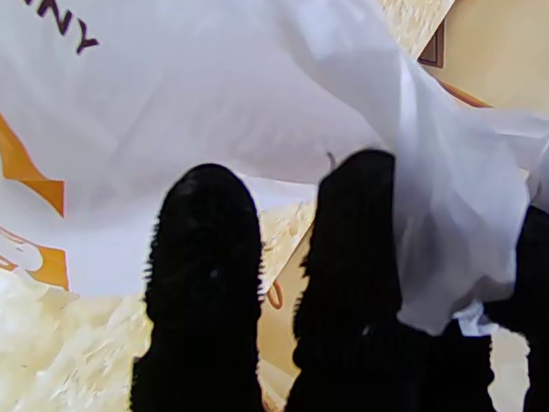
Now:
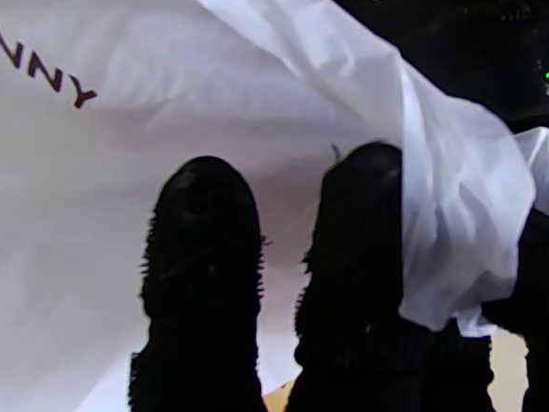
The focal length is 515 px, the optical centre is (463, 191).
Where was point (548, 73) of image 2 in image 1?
moved
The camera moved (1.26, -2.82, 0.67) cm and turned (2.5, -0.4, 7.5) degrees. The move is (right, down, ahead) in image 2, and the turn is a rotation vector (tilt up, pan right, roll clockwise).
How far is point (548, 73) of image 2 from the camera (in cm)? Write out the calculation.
In image 1: it moved, so can't triangulate
Estimated depth ≈ 11.4 cm
